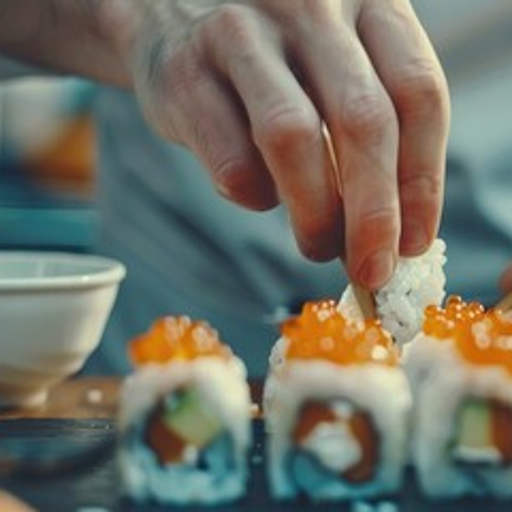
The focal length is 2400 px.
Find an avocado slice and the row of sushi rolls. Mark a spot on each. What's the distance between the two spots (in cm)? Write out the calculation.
Avocado slice: at (193, 419), depth ≈ 65.2 cm
Row of sushi rolls: at (489, 408), depth ≈ 66.2 cm
Offset in the image plane ≈ 8.1 cm
Depth offset = 66.2 - 65.2 = 1.0 cm
Distance = √(offset in the image plane² + depth offset²) = √(8.1² + 1.0²) = 8.2 cm
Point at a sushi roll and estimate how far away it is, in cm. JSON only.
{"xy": [336, 408], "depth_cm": 65.7}
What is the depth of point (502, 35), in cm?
89.9
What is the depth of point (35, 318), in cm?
74.8
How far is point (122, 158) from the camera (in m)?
0.946
